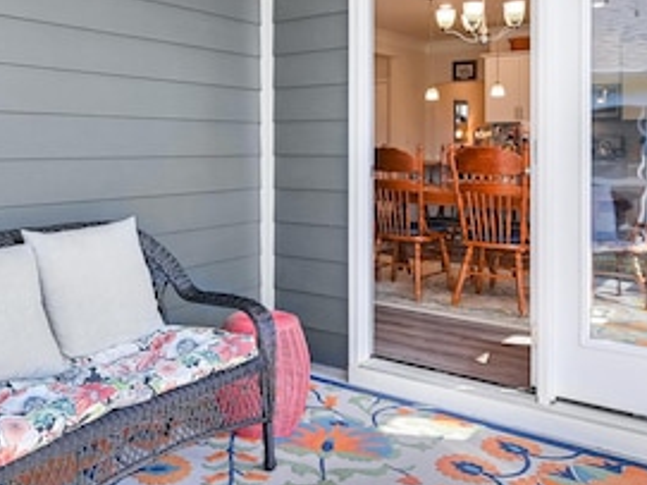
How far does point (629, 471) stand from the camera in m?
2.85

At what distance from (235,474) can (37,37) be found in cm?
173

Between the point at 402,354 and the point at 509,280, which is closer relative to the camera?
the point at 402,354

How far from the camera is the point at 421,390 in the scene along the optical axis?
134 inches

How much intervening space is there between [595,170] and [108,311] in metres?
2.00

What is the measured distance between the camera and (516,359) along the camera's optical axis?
3945 mm

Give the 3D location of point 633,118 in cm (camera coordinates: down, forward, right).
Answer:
(-51, 299, 120)

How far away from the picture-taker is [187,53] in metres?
3.20

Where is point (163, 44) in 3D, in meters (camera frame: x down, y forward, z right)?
(-0.89, 3.06, -0.72)

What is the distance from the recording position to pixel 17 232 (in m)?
2.39

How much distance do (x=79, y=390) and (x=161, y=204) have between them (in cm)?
127

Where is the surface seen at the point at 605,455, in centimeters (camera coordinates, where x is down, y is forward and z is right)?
(74, 298, 100)

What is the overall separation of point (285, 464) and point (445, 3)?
6514 millimetres

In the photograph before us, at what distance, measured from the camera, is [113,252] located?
2.54 metres

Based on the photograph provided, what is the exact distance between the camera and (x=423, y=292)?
223 inches

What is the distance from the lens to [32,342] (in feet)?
7.14

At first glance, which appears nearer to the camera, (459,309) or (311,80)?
(311,80)

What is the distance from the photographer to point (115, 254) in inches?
100

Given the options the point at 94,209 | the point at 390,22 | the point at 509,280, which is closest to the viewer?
the point at 94,209

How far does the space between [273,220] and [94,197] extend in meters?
1.17

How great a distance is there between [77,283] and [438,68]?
9136 mm

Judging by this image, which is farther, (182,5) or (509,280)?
(509,280)

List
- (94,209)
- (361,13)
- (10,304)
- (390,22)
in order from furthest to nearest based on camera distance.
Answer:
(390,22) > (361,13) > (94,209) > (10,304)
